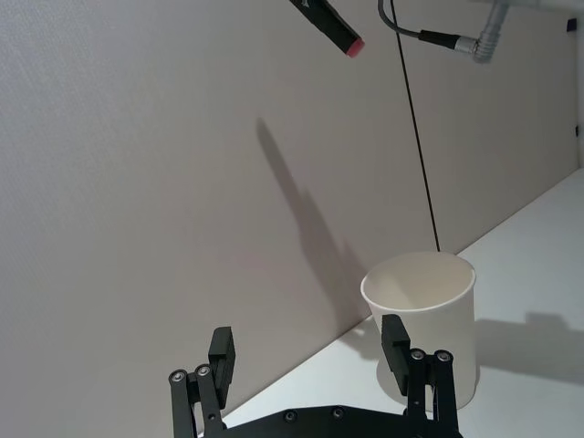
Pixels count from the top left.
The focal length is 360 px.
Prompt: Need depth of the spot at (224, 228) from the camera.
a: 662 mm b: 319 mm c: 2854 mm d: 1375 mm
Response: b

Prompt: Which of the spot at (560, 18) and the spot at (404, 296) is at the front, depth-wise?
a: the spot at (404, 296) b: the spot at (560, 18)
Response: a

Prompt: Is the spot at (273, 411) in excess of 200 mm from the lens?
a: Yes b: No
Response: a

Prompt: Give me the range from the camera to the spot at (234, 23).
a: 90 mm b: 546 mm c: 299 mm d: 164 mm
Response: c

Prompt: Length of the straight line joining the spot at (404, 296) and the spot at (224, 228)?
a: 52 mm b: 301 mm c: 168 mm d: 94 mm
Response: c

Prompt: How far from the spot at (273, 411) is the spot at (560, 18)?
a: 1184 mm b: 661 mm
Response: b

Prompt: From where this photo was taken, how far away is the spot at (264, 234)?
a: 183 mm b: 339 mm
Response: b

